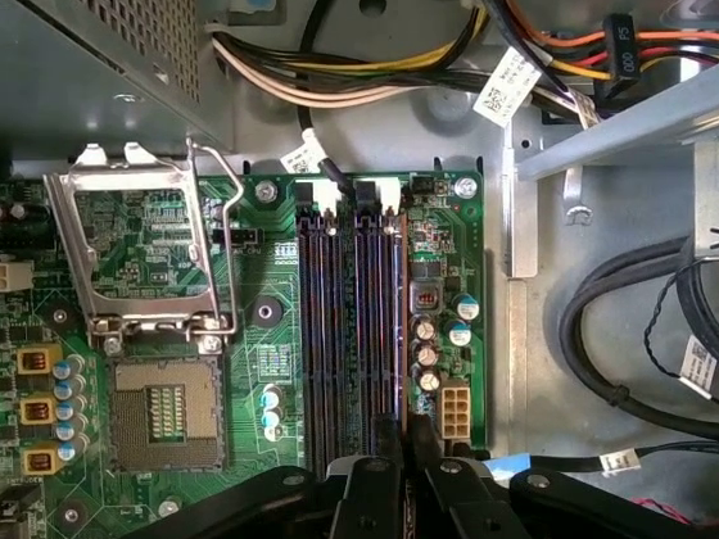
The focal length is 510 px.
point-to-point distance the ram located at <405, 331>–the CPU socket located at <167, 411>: 92 millimetres
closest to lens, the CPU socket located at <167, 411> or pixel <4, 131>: Pixel <4, 131>
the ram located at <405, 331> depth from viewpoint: 176 millimetres
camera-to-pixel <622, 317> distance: 202 millimetres
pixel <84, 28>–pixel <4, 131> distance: 81 millimetres
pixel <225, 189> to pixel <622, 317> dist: 162 millimetres
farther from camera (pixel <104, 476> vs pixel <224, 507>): Pixel <104, 476>
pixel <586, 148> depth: 130 millimetres
